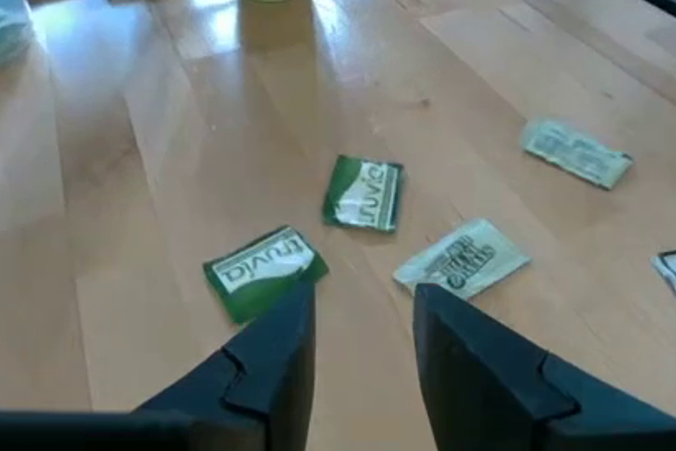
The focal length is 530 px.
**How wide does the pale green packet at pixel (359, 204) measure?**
approx. 4.0 cm

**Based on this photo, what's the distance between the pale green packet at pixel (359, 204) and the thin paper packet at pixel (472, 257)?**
approx. 6.6 cm

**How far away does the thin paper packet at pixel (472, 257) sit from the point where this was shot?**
approx. 26.7 cm

